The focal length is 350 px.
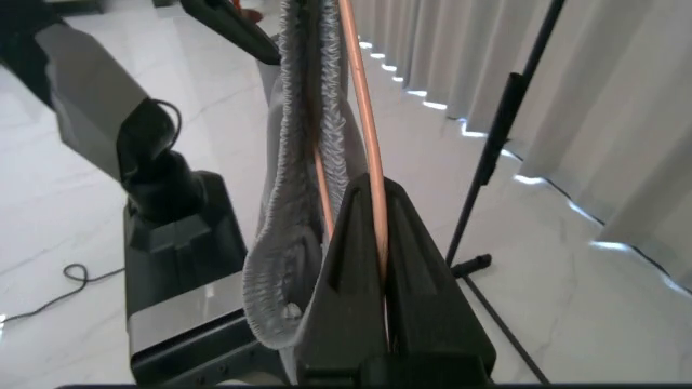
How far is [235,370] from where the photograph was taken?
0.383 meters

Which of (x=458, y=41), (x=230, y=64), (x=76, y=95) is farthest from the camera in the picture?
(x=230, y=64)

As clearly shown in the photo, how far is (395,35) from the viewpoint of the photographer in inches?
83.79

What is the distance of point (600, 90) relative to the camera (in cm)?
124.2

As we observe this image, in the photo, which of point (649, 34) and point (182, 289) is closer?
point (182, 289)

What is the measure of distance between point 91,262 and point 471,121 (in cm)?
175.6

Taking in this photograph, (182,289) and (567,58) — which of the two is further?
(567,58)

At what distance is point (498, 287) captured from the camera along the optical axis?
1191 mm

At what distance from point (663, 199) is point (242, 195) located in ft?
4.966

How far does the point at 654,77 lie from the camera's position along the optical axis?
42.05 inches

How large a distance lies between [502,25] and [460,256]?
997mm

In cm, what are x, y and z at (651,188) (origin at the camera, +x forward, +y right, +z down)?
(112.0, 100.6, -2.2)

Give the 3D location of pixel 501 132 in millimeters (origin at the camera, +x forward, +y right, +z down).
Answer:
(780, 355, -141)

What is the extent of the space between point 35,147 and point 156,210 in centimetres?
180.5

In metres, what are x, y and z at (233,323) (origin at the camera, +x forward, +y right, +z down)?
(0.400, -0.127, 0.148)

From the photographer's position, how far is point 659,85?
3.489 ft

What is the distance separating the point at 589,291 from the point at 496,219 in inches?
15.48

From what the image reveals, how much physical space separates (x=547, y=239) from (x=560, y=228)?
0.298 feet

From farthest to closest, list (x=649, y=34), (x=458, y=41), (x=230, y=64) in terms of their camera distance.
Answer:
(x=230, y=64), (x=458, y=41), (x=649, y=34)

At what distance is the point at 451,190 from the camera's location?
4.984 feet

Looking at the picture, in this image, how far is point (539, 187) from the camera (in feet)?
5.037

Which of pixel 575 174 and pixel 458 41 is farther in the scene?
pixel 458 41

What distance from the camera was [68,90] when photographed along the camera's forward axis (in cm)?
35.9
